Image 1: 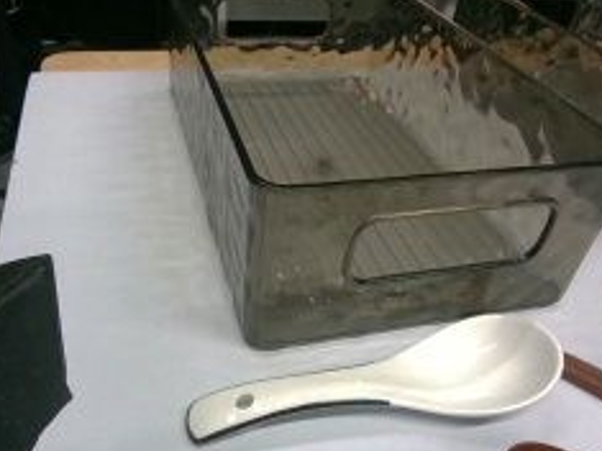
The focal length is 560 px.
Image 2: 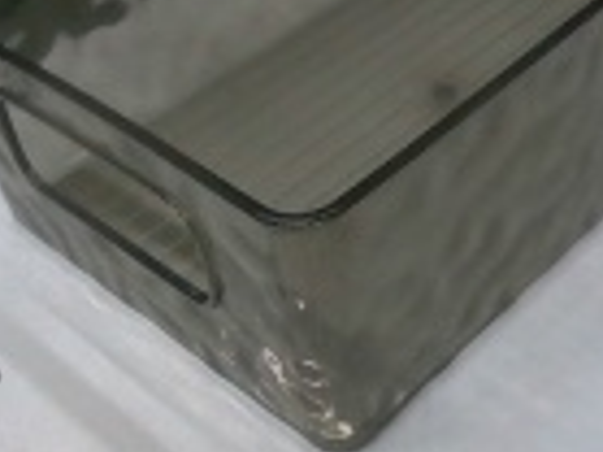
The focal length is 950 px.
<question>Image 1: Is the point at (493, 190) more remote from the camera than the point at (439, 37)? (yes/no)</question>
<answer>No</answer>
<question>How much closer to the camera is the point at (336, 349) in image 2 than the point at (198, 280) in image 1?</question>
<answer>5.0 cm</answer>
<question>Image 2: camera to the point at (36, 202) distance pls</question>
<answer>About 26.9 cm</answer>
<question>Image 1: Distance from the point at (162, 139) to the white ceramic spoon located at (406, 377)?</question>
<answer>About 21.9 cm</answer>
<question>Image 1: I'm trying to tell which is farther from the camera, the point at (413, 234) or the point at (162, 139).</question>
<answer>The point at (162, 139)</answer>
